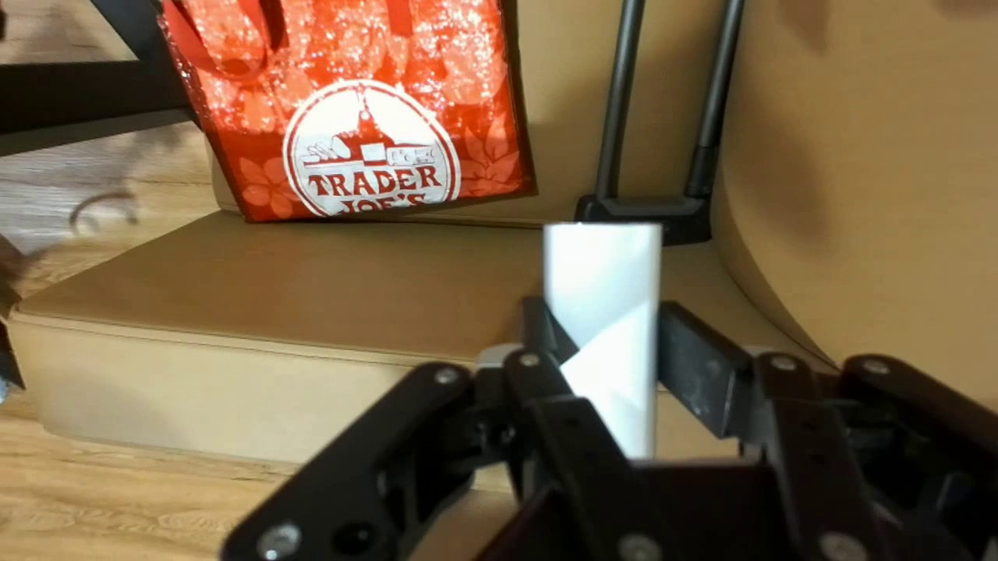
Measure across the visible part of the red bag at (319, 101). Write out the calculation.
Real size ≈ 28.7 cm
Edges: (198, 112), (512, 86)
Size in the image = √((512 - 198)² + (112 - 86)²) = 315 px
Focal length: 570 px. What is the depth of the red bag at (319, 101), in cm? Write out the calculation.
Distance from the camera = focal length · real size / size in the image = 570 · 28.7 / 315 = 51.9 cm
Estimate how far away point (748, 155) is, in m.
0.42
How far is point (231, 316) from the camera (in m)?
0.39
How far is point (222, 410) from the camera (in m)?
0.39
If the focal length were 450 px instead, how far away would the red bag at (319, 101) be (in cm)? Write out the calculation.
Distance from the camera = focal length · real size / size in the image = 450 · 28.7 / 315 = 41.0 cm
